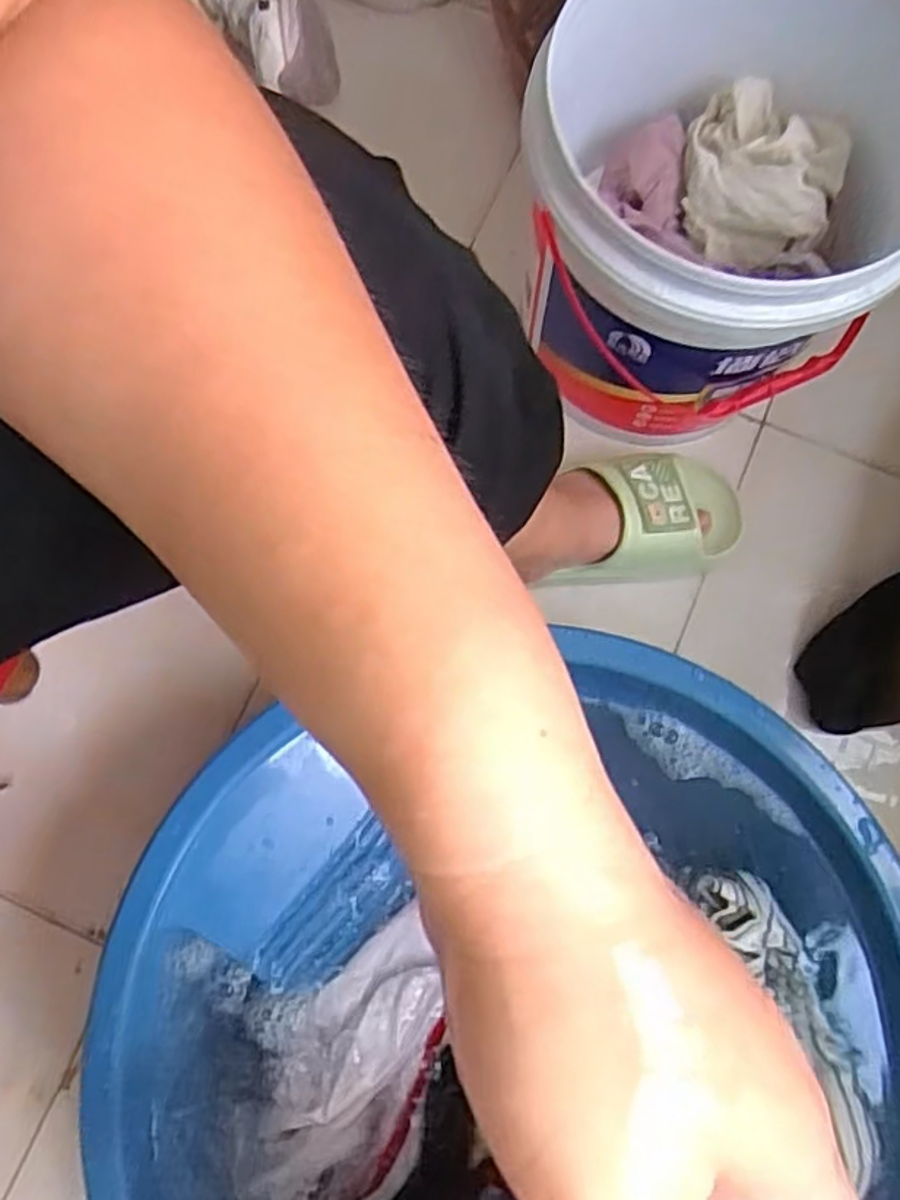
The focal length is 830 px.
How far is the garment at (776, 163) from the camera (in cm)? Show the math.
Endpoints: (752, 76), (752, 273)
True size ≈ 13.9 cm
Apparent size = 273 - 76 = 197 px
Depth = focal length · true size / apparent size = 830 · 13.9 / 197 = 58.6 cm
